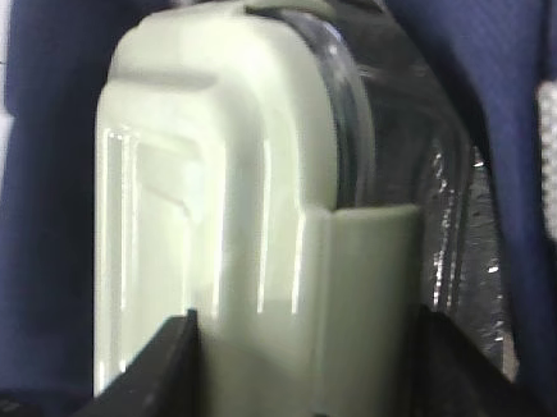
**Question:** Estimate how far the spot at (211, 79) lies from the lunch box located at (217, 216) in the physical scene.
Options: 0.005 meters | 0.011 meters | 0.051 meters | 0.024 meters
**Answer:** 0.024 meters

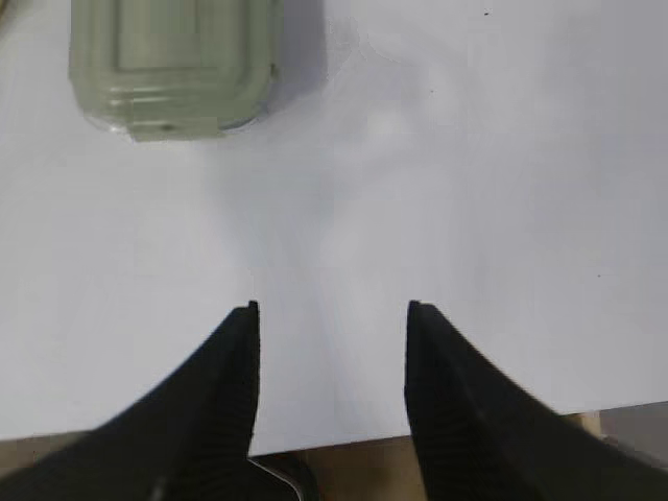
**Question:** Estimate how far the spot at (175, 157) lies from the box located at (173, 62) in the physical scene.
Options: 0.048 meters | 0.072 meters
**Answer:** 0.072 meters

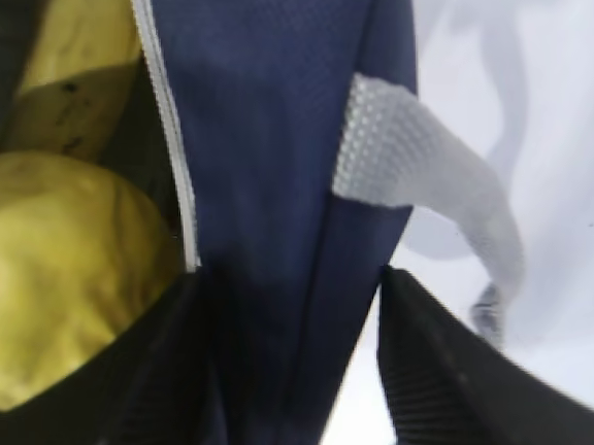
**Question:** Estimate how far the spot at (488, 356) lies from the spot at (95, 405) in the physical scene.
Options: 0.097 meters | 0.059 meters
**Answer:** 0.059 meters

